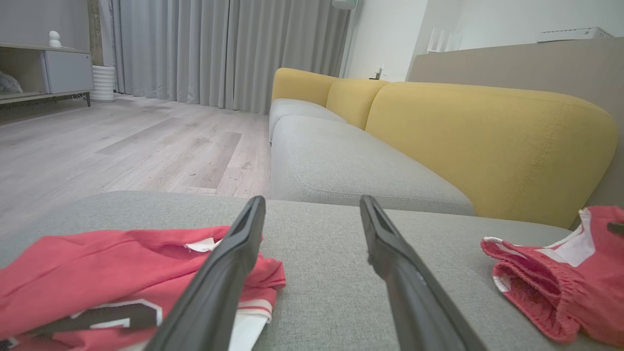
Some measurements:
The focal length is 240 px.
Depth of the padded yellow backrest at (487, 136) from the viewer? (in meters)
roughly 0.736 m
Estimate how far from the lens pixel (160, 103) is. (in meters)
roughly 2.948 m
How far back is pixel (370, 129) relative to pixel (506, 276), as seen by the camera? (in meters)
roughly 1.274 m
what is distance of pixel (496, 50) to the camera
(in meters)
roughly 1.069 m
